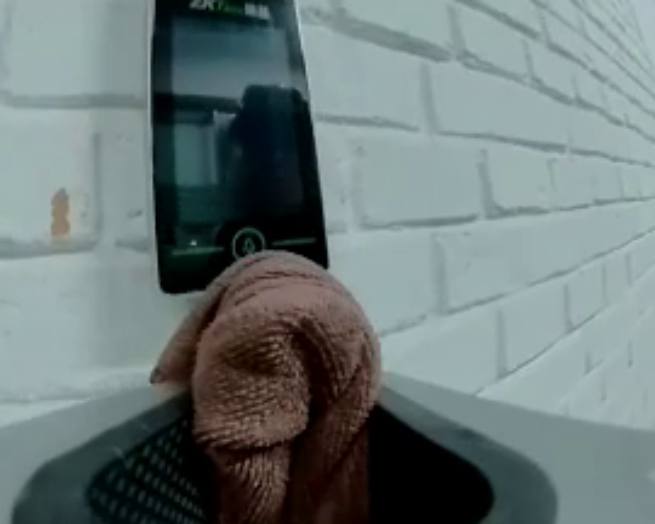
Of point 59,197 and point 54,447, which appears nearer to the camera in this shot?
point 54,447

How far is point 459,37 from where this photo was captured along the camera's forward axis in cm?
26.3

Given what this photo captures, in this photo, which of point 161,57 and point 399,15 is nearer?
point 161,57

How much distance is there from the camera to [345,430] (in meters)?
0.093

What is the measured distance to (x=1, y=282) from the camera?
4.42 inches

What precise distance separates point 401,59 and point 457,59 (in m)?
0.067

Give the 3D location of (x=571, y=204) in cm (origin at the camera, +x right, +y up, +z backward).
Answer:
(26.5, 5.4, -36.2)

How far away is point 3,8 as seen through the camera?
10.0 centimetres

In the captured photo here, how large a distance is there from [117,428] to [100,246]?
0.285 feet

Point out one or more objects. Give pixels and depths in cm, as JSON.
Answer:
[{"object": "bunched brown cloth", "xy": [280, 401], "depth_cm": 8.9}]

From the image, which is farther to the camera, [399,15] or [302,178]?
[399,15]

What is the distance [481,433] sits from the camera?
0.079 meters

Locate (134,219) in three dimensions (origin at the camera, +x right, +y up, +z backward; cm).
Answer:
(-8.1, 1.6, -14.1)

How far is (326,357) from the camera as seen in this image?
0.092 metres

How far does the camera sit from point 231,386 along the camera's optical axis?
8.8 cm

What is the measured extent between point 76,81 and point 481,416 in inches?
7.38

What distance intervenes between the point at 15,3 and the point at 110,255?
125mm

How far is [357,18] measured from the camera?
0.670 ft
